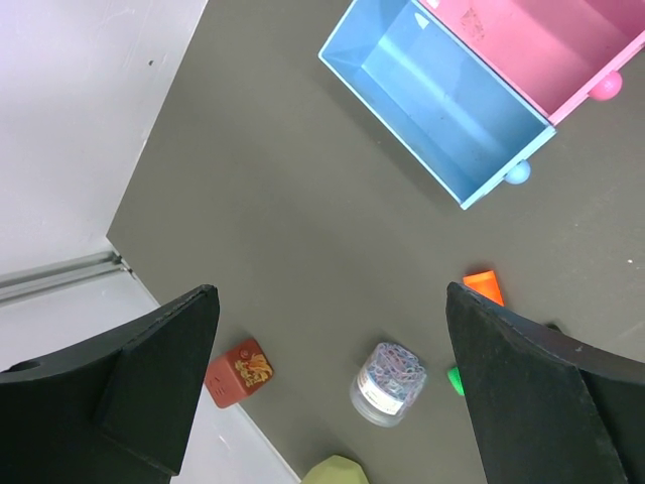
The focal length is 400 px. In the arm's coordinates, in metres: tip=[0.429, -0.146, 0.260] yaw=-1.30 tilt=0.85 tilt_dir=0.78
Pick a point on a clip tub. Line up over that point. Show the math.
Clip tub: pixel (388, 381)
Going straight down, the gripper lands at: (462, 228)
Gap right in the image ~ -0.051 m
Gap up in the image ~ -0.140 m
Image right, in the arm's axes = (cos(yaw), sin(yaw)) = (cos(-1.30), sin(-1.30)) = (0.267, -0.964)
Image up, in the arm's axes = (-sin(yaw), cos(yaw)) = (0.964, 0.267)
Move = gap right * image right + gap up * image up = -0.051 * (0.267, -0.964) + (-0.140) * (0.964, 0.267) = (-0.149, 0.012) m
Target = tip + move = (0.429, -0.146) + (-0.149, 0.012) = (0.280, -0.134) m
Distance to move = sqrt((-0.149)**2 + 0.012**2) = 0.149 m
Already lined up (within 0.02 m)? 0.149 >= 0.02, so no
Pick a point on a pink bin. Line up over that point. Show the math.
Pink bin: pixel (545, 40)
Going straight down, the gripper lands at: (462, 228)
Gap right in the image ~ 0.056 m
Gap up in the image ~ 0.147 m
Image right, in the arm's axes = (cos(yaw), sin(yaw)) = (cos(-1.30), sin(-1.30)) = (0.267, -0.964)
Image up, in the arm's axes = (-sin(yaw), cos(yaw)) = (0.964, 0.267)
Move = gap right * image right + gap up * image up = 0.056 * (0.267, -0.964) + 0.147 * (0.964, 0.267) = (0.157, -0.015) m
Target = tip + move = (0.429, -0.146) + (0.157, -0.015) = (0.586, -0.161) m
Distance to move = sqrt(0.157**2 + (-0.015)**2) = 0.158 m
Already lined up (within 0.02 m)? 0.158 >= 0.02, so no
